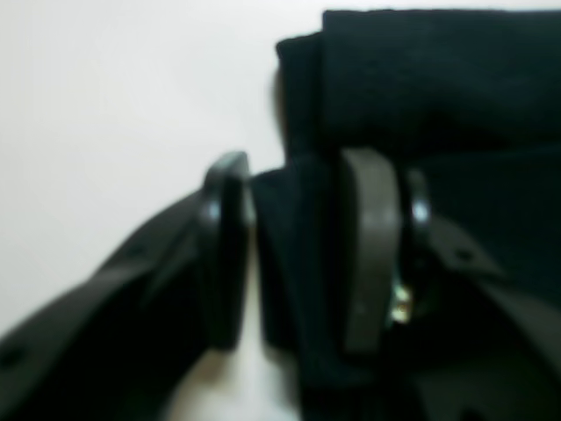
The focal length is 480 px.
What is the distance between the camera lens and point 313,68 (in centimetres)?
12.1

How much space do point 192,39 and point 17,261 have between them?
0.08m

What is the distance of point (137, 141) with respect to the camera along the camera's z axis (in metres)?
0.13

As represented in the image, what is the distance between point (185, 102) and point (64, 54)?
1.34 inches

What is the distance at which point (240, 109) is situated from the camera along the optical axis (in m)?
0.13

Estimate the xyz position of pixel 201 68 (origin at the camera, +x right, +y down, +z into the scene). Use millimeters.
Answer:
(-21, -37, 127)

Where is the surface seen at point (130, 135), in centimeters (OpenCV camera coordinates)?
(-4.0, -2.0, 12.9)

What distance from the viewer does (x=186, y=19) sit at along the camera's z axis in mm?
126

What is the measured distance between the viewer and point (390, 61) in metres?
0.12

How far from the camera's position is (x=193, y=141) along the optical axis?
0.423 feet

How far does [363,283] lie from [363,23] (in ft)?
0.22

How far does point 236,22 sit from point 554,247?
102mm

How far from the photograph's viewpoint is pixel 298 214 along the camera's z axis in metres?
0.11

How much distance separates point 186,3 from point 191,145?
3.6cm

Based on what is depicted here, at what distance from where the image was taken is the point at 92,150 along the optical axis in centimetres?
13.0

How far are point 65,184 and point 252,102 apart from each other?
0.181 feet

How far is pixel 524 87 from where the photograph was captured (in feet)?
0.39

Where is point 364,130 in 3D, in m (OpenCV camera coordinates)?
(0.021, -0.020, 0.117)
